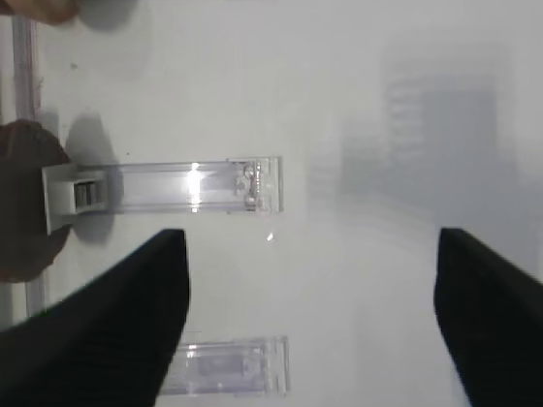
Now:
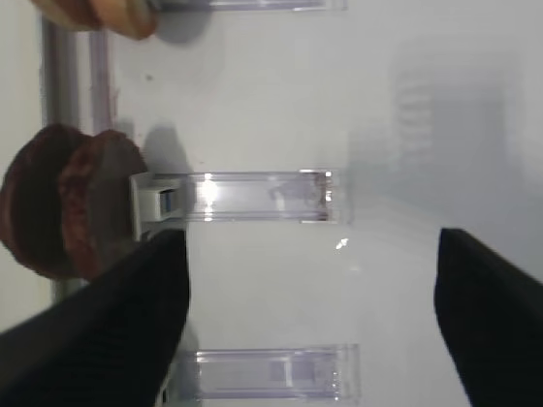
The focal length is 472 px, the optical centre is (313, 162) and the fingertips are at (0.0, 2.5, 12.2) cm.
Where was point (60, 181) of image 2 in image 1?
out of view
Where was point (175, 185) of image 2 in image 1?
[97, 177]
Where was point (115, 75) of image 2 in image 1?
[39, 63]
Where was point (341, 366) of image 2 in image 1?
[270, 359]
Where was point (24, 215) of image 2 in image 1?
out of view
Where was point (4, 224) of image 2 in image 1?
out of view
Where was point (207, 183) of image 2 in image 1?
[133, 175]
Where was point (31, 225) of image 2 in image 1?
out of view
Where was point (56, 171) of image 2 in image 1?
out of view
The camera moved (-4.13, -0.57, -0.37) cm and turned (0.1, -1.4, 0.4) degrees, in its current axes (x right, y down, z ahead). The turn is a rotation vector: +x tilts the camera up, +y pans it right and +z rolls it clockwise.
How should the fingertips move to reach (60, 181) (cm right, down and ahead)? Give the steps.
Match in image 1: out of view, so can't triangulate
Estimated depth ≈ 24.1 cm
Right of the camera = (x - centre x) × depth / focal length = (60 - 313) × 24.1 / 472 = -12.9 cm
Down from the camera = (y - centre y) × depth / focal length = (181 - 162) × 24.1 / 472 = 1.0 cm
Offset = (right, down, depth) - fingertips = (-12.9, 1.0, 24.1) - (0.0, 2.5, 12.2) = (-12.9, -1.5, 11.9) cm
Is that point where the fingertips would close? no
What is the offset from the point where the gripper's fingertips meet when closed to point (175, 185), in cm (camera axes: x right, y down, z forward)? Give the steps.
Match in image 1: (97, 177)
Lens distortion: small
Without the rotation = (97, 177) rotated by (-0.1, 1.4, -0.4) degrees = (111, 179)
Disparity in x = 111 - 175 = -64 px
Pixels from centre = 111 - 313 = -202 px
Depth = (focal length × move right - pixels from centre × move ahead) / disparity = (472 × (-4.13) - (-202) × (-0.37)) / (-64) = (-1949.36 - 74.74) / (-64) = -2024.1 / (-64) = 31.6 cm
Right of the camera = (x - centre x) × depth / focal length = (175 - 313) × 31.6 / 472 = -9.2 cm
Down from the camera = (y - centre y) × depth / focal length = (185 - 162) × 31.6 / 472 = 1.5 cm
Offset = (right, down, depth) - fingertips = (-9.2, 1.5, 31.6) - (0.0, 2.5, 12.2) = (-9.2, -1.0, 19.4) cm
Is that point where the fingertips would close? no
